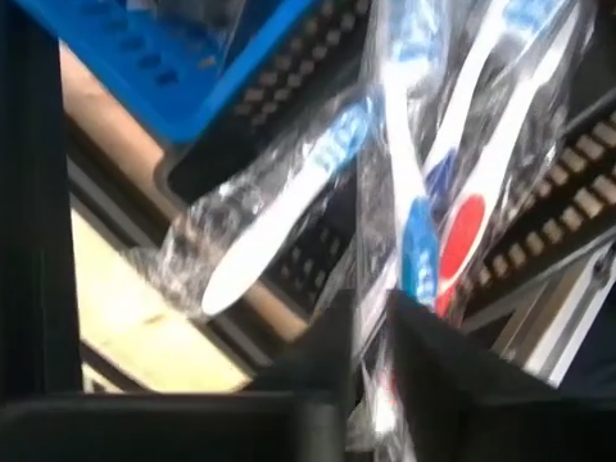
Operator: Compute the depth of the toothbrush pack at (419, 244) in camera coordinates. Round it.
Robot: about 12 cm
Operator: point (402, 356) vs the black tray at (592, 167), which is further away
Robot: the black tray at (592, 167)
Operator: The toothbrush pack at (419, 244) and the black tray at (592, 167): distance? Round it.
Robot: about 8 cm
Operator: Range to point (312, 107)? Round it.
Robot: about 14 cm
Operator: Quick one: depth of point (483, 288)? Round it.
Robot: about 15 cm
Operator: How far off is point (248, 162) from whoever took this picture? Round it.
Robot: about 15 cm
